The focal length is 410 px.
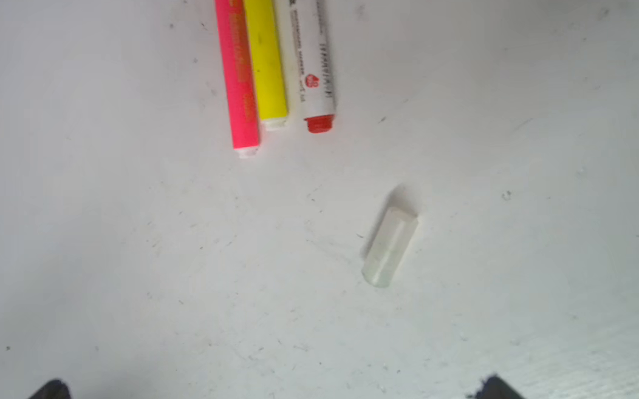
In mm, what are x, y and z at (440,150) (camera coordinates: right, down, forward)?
(56, -23, 200)

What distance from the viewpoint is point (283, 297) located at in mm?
252

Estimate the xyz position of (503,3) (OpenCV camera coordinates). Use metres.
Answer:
(0.077, -0.078, 0.179)

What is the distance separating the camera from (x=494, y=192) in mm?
194

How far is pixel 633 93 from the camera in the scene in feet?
0.553

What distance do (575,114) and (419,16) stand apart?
0.075 m

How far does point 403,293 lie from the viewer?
0.725 feet

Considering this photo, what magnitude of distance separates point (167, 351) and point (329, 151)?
0.639 ft

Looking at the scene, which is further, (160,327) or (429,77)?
(160,327)

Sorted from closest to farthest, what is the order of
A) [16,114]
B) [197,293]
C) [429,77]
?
[429,77] < [197,293] < [16,114]

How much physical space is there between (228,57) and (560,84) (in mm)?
160

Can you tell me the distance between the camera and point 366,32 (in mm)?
203

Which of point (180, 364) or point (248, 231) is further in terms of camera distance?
point (180, 364)

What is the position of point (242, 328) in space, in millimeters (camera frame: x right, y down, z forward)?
(-52, 78, 270)

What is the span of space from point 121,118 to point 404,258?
21.6 cm

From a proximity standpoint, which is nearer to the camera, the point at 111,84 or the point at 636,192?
the point at 636,192

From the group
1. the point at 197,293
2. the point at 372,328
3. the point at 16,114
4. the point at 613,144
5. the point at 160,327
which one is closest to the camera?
the point at 613,144

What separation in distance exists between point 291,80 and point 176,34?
0.090 metres

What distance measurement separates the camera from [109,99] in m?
0.287

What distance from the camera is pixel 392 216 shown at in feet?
0.676

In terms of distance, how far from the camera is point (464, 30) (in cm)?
18.6

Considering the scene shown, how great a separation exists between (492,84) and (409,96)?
0.116ft

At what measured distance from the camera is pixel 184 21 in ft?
0.809
